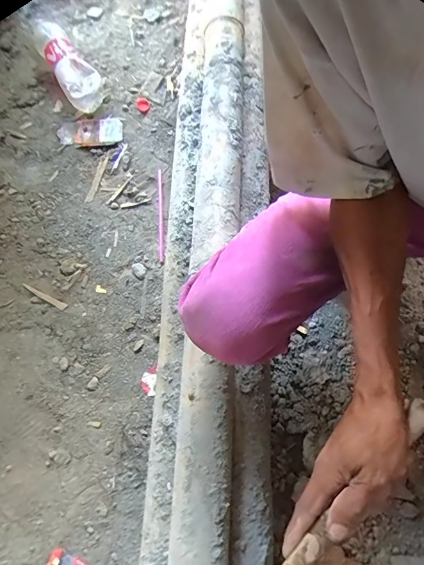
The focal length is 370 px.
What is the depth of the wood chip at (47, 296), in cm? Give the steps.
Edge pixels: (22, 285), (67, 307)
Real span ~ 10.7 cm
Span in the image = sqrt((67 - 22)**2 + (307 - 285)**2) = 50 px
Depth = focal length * real span / span in the image = 370 * 10.7 / 50 = 79.2 cm
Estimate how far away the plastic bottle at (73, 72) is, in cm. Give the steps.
Edge pixels: (37, 20), (99, 107)
Real span ~ 27.1 cm
Span in the image = sqrt((99 - 37)**2 + (107 - 20)**2) = 107 px
Depth = focal length * real span / span in the image = 370 * 27.1 / 107 = 93.7 cm
